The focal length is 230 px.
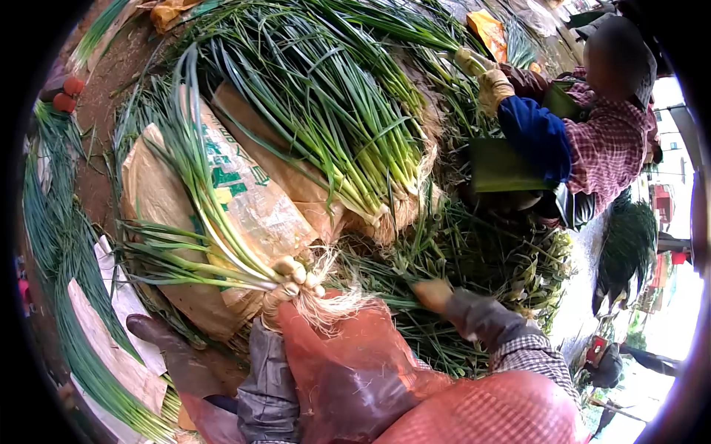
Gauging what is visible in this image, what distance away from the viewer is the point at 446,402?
0.168 meters

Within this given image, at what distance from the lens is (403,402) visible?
192mm

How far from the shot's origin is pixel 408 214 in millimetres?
568

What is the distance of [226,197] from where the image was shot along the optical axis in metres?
0.391

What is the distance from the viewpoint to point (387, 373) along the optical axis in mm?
214

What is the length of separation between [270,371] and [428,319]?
492mm

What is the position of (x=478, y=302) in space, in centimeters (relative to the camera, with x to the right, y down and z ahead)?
(24.8, 16.7, 41.6)

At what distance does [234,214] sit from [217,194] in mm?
55

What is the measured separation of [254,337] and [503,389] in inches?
13.57

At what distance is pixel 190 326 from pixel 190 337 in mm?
38

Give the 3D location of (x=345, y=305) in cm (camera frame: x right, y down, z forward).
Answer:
(-2.6, 12.9, 34.3)

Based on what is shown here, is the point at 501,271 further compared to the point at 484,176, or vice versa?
the point at 501,271

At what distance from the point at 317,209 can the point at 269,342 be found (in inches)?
12.39

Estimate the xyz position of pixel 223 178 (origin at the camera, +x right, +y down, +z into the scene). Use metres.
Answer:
(-0.273, -0.089, 0.387)

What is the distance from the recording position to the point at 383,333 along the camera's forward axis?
311 mm

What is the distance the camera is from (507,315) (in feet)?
1.107

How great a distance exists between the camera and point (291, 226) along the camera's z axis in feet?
1.509

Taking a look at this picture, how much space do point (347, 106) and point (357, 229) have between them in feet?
1.048

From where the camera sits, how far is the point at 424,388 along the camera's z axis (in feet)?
0.801
